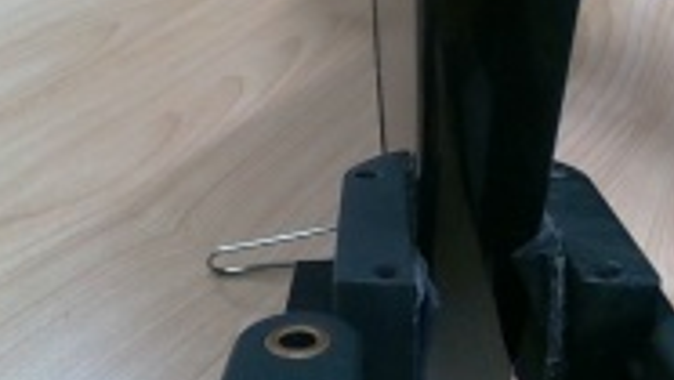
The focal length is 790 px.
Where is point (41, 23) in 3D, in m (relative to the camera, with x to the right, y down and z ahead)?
(-0.139, -0.079, 0.381)

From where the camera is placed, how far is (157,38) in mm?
394

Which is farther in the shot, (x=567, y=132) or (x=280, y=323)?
(x=567, y=132)

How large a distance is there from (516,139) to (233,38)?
1.137ft

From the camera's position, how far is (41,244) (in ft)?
0.984

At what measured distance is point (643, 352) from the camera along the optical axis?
0.076 m

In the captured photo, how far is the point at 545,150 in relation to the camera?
0.254ft

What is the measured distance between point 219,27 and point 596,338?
1.172ft

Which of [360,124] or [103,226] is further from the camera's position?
[360,124]

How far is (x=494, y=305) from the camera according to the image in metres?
0.087

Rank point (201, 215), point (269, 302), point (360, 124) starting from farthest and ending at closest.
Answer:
point (360, 124), point (201, 215), point (269, 302)

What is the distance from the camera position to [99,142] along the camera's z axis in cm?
34.0

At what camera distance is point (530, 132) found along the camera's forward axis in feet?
0.248

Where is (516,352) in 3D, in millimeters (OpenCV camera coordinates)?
(21, 19, 91)

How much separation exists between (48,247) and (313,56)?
0.572ft

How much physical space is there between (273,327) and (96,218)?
251mm

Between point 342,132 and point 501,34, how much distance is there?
312 mm

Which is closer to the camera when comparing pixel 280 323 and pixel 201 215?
pixel 280 323

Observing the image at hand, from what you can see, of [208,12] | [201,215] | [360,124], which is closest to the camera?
[201,215]

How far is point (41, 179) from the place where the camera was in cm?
32.0

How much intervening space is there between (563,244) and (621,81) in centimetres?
42.0

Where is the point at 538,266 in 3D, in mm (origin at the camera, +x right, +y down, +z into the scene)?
(22, 8, 83)

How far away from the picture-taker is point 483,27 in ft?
0.230
